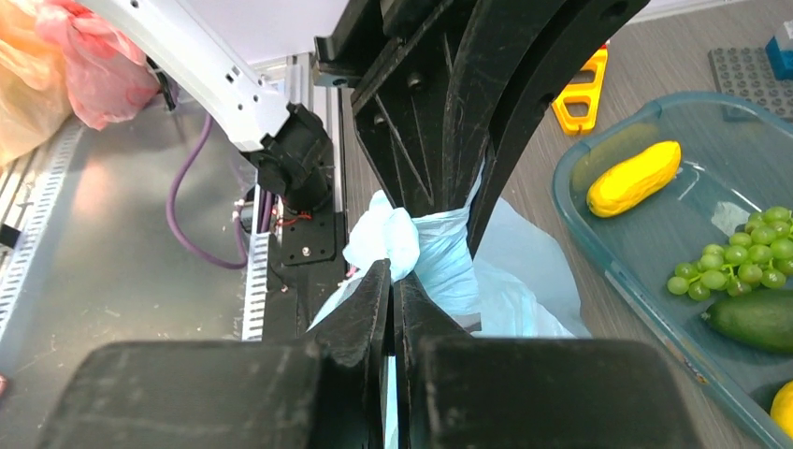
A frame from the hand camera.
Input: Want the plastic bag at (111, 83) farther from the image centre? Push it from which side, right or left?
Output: right
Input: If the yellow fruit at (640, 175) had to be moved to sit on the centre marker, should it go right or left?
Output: left
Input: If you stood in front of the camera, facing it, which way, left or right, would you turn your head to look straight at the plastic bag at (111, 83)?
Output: right
